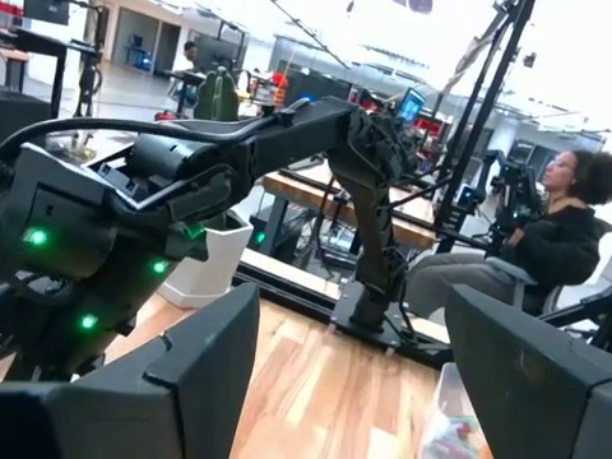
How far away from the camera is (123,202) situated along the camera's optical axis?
0.821ft

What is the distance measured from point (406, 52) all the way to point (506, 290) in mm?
3683

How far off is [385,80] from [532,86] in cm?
160.1

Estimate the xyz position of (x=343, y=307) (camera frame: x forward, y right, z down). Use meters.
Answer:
(0.768, 0.071, 0.146)

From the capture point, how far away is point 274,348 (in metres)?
0.629

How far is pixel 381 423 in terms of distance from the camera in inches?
21.25

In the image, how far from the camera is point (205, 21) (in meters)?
5.114

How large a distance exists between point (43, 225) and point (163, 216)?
0.209ft

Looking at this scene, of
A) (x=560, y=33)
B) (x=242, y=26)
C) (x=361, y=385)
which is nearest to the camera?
(x=361, y=385)

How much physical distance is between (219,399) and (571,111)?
5269 mm

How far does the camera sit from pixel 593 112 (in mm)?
4207

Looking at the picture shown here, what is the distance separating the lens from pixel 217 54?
5087 mm

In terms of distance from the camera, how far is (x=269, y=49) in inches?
196.90

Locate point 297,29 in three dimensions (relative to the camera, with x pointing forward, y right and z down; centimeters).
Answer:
(486.0, -9.3, -234.9)

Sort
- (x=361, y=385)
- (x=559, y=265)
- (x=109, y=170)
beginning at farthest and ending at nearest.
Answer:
1. (x=559, y=265)
2. (x=361, y=385)
3. (x=109, y=170)

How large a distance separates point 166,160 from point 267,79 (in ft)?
16.545

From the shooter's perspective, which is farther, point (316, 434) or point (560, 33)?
point (560, 33)

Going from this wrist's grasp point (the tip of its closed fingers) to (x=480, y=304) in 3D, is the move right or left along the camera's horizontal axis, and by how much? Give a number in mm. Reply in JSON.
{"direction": "right", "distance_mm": 24}

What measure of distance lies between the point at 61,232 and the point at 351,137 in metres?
0.276

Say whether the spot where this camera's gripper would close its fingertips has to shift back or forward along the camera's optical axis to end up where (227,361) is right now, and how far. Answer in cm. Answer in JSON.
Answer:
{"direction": "back", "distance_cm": 3.1}

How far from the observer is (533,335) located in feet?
0.241

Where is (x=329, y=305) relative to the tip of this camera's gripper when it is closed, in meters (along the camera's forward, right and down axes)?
(0.681, 0.031, 0.125)

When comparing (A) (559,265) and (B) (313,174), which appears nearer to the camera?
(A) (559,265)

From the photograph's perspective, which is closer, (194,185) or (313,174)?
(194,185)

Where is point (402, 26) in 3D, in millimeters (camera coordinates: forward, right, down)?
(4575, 1081, -2280)

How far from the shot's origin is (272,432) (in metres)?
0.474

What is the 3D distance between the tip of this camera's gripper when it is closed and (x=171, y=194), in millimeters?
195
